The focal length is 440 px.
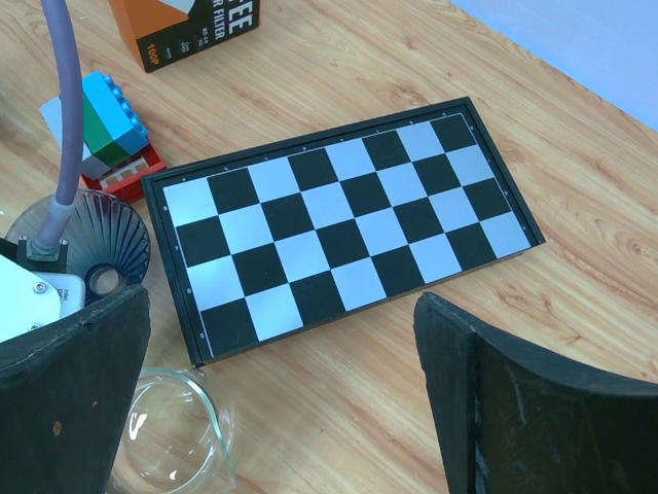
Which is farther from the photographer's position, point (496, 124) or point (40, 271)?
point (496, 124)

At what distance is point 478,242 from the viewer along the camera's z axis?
0.39 m

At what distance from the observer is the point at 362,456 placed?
0.35m

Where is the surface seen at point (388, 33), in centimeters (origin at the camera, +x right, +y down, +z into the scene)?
(6.6, -23.8, 49.5)

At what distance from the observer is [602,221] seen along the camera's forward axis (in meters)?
0.47

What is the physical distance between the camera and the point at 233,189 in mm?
361

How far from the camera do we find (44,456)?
0.09 metres

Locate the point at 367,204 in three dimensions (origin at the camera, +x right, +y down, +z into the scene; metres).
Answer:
(0.032, -0.036, 0.380)

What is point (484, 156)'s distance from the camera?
1.376 ft

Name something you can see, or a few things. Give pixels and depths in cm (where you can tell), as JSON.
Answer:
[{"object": "chessboard", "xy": [340, 221], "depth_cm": 37.0}, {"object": "glass cup", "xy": [171, 432]}]

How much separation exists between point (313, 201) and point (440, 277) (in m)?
0.12

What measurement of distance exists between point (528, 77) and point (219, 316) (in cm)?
43.4

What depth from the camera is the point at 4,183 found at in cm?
36.3

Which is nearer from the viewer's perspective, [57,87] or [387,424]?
[387,424]

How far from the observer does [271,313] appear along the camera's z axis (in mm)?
335

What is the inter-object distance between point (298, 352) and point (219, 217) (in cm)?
12.9

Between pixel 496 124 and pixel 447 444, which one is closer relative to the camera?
pixel 447 444

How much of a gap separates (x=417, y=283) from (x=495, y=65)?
29.7cm
